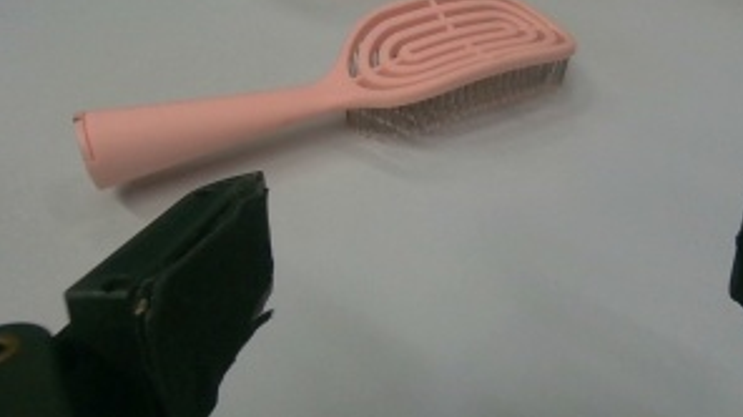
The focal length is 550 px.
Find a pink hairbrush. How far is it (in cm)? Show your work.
Position in the image: (455, 51)
Edge pixels: (91, 174), (545, 20)
Apparent span = √((545 - 91)² + (174 - 20)²) = 479 px
True span ≈ 21.0 cm
Distance from the camera = focal length × true span / apparent span = 550 × 21.0 / 479 = 24.1 cm
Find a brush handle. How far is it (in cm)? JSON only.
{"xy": [139, 141], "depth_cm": 20.5}
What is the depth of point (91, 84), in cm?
27.7
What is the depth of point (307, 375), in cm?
16.8
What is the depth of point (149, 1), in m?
0.344
